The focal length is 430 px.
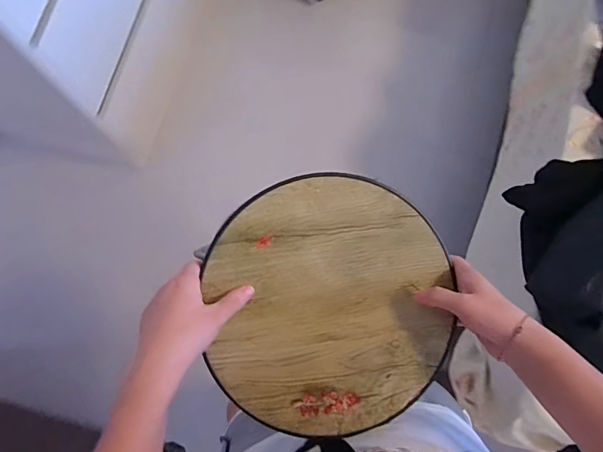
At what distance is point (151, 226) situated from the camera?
86.07 inches

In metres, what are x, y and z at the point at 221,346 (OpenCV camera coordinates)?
(-0.085, 0.128, 0.451)

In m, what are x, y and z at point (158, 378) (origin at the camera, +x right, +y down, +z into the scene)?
(-0.125, 0.134, 0.372)

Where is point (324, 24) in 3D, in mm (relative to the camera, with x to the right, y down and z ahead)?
(82, -723, 1603)

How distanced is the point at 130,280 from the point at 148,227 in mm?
275

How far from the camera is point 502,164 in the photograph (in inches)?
43.93

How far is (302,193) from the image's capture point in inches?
17.97

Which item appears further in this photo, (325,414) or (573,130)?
(573,130)

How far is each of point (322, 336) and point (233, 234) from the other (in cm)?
14.6

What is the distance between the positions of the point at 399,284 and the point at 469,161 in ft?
3.33

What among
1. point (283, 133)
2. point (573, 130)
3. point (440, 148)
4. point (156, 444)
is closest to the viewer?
point (156, 444)

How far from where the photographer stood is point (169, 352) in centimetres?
38.8

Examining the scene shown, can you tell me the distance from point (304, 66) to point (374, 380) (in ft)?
4.70

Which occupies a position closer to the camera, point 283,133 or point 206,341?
point 206,341

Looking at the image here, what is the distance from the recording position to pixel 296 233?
45.9 centimetres

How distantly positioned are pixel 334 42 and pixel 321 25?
8.8cm

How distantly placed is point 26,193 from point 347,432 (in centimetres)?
225.7

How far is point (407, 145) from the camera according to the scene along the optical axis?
67.02 inches

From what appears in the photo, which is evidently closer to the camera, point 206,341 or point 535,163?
point 206,341

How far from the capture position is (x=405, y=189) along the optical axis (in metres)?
1.42

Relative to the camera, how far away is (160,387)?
1.211 feet

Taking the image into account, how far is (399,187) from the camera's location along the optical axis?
56.53 inches

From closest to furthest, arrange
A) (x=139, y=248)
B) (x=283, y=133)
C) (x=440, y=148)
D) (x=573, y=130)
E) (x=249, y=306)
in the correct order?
(x=249, y=306)
(x=573, y=130)
(x=440, y=148)
(x=283, y=133)
(x=139, y=248)
